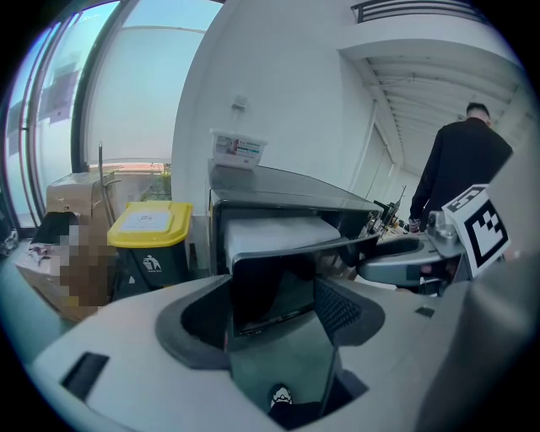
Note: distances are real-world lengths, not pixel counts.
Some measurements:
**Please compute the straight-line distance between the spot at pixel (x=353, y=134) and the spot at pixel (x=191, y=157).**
187.2 cm.

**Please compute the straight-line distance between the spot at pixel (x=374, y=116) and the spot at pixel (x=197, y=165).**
252.8 cm.

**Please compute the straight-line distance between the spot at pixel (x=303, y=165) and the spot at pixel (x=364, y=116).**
140.6 cm.

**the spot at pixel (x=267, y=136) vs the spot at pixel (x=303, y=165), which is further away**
The spot at pixel (x=303, y=165).

